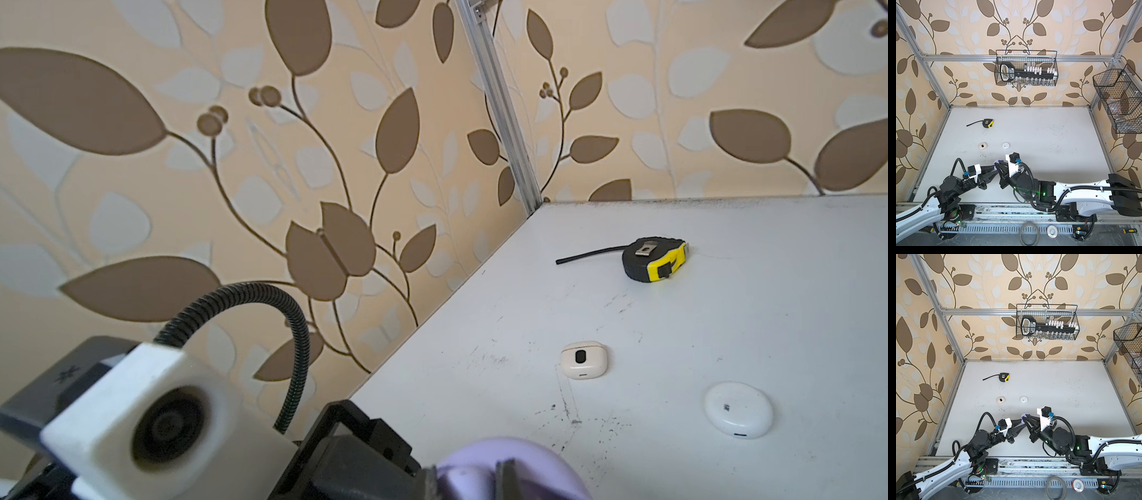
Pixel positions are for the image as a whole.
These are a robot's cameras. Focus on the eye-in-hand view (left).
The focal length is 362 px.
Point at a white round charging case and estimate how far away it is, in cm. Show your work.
Location: (739, 411)
Edges: (733, 434), (744, 383)
Size in pixels = √((744 - 733)² + (434 - 383)²) = 52 px
Physical size ≈ 4.6 cm
Depth = focal length · physical size / size in pixels = 362 · 4.6 / 52 = 32.0 cm
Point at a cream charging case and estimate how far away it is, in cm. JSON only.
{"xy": [585, 359], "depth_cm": 42.7}
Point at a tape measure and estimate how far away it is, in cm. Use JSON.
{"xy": [655, 260], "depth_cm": 49.0}
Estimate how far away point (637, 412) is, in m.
0.37
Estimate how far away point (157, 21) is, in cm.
43.0
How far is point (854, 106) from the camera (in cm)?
45.0
